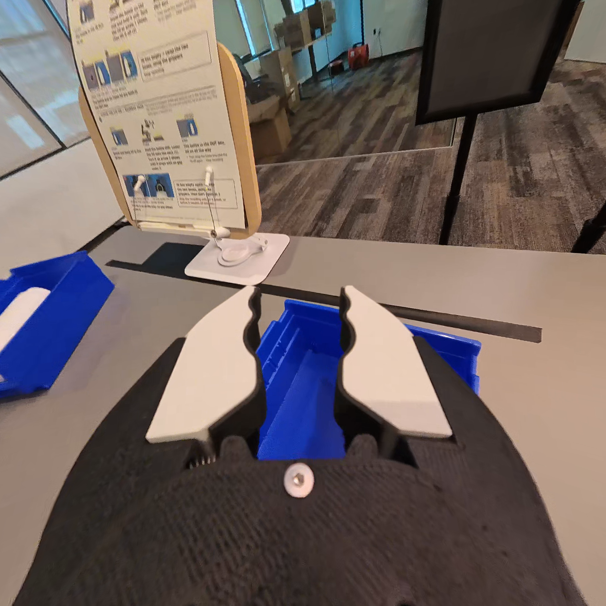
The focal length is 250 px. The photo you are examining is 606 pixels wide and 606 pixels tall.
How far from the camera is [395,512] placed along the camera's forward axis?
46 millimetres

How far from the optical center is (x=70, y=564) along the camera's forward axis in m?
0.043

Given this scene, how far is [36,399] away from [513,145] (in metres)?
2.958

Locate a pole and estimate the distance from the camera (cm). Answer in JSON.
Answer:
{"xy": [462, 151], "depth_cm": 66.0}

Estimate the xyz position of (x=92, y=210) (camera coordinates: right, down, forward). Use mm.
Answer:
(-2156, -944, 2609)

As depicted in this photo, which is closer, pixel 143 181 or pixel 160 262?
pixel 143 181

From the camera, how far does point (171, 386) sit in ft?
0.243

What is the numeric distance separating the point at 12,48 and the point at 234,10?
10.408ft

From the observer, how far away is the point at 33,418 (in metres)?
0.428

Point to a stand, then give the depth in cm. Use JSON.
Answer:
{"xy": [246, 158], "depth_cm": 33.9}

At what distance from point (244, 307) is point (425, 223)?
1788 mm

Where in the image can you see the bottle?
(23, 311)

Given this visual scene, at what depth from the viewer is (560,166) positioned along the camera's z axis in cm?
166.4

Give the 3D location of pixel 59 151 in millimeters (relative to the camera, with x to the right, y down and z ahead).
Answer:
(-2272, -1416, 2369)

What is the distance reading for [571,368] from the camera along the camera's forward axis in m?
0.292

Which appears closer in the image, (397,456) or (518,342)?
(397,456)

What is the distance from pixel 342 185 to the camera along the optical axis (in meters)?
2.227

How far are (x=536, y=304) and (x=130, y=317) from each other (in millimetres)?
716

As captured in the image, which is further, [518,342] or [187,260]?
[187,260]

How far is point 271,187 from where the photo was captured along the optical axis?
2.552 meters
